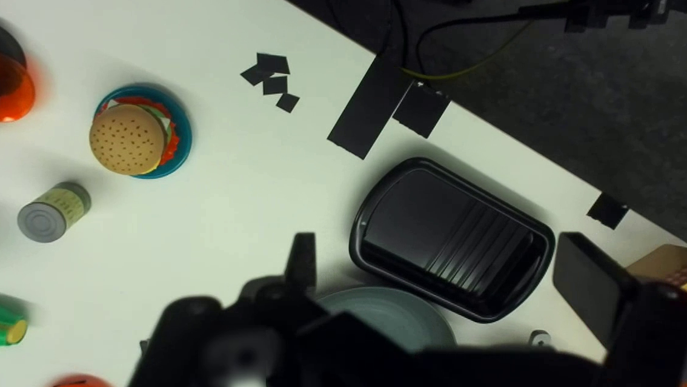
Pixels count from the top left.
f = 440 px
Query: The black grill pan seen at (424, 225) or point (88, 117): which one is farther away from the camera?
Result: The black grill pan seen at (424, 225) is the farther one.
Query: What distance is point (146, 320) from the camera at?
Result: Maybe 560 millimeters.
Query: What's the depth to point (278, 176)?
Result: 516 millimeters.
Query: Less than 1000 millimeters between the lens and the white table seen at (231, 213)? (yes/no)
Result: Yes
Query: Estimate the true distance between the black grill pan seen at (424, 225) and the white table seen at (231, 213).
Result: Roughly 234 millimeters.
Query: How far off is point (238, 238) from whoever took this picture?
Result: The depth is 536 millimeters.
